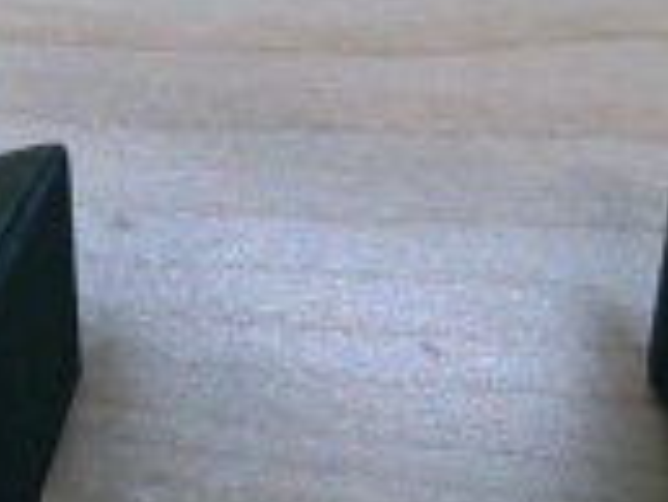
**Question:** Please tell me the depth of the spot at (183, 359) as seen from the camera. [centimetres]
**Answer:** That's 10.6 cm.

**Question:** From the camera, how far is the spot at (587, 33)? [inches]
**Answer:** Approximately 4.9 in.

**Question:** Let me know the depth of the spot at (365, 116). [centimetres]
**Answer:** 11.8 cm or so.

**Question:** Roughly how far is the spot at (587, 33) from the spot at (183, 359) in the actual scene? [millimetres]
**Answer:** My estimate is 57 mm.

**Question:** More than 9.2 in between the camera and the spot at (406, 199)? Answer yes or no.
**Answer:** no

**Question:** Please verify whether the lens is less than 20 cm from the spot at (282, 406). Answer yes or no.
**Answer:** yes

